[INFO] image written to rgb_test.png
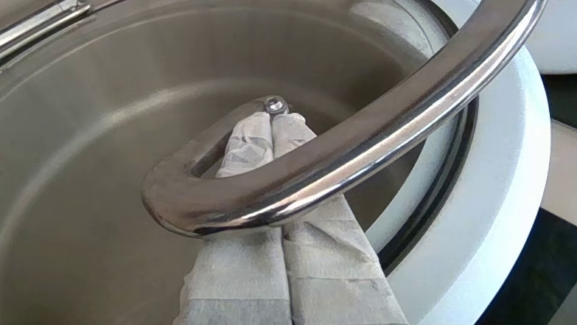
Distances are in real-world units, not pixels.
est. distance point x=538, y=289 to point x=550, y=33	20 centimetres
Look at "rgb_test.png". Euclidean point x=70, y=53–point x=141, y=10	6 centimetres
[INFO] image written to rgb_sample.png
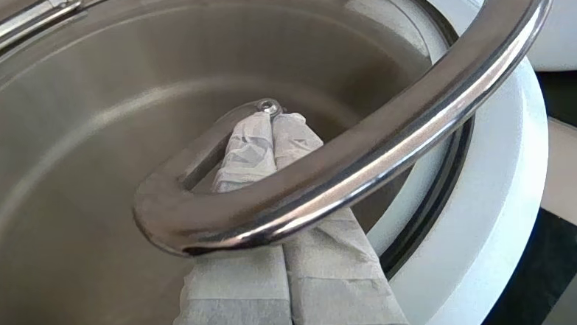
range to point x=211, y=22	33 centimetres
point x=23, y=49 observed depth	32 centimetres
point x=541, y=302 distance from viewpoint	32 centimetres
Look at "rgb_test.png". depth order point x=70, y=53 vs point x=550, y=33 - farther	point x=550, y=33
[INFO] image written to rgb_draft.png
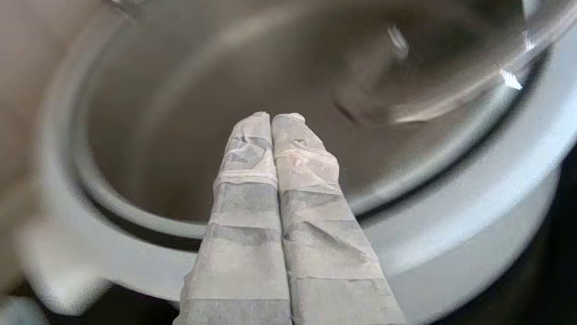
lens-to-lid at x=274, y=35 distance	45 centimetres
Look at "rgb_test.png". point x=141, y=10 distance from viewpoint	35 centimetres
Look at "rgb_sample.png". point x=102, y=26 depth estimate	33 centimetres
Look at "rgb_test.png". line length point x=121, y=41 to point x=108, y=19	2 centimetres
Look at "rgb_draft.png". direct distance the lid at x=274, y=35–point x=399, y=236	29 centimetres
